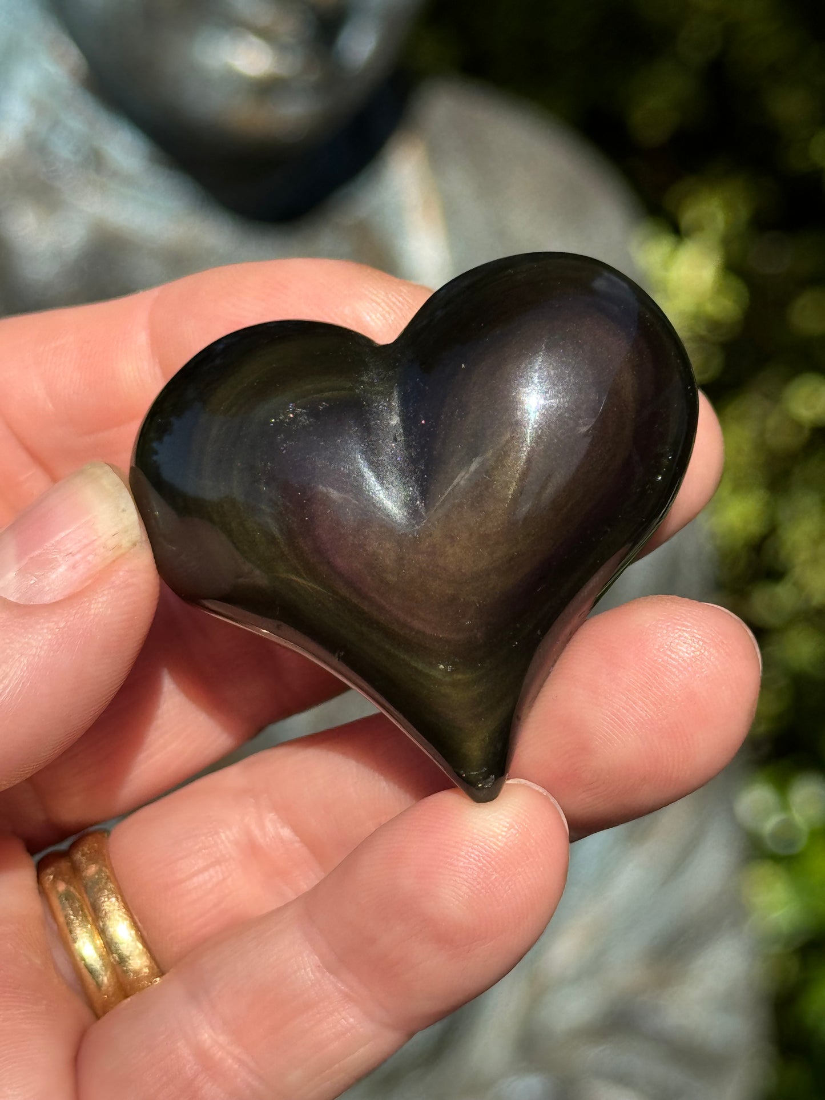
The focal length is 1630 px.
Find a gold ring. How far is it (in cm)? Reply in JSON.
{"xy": [97, 922], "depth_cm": 14.6}
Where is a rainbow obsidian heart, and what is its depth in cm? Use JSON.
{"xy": [427, 486], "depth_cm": 12.8}
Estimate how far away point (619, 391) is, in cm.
12.8
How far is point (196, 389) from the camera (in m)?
0.132
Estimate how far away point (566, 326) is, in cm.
12.8
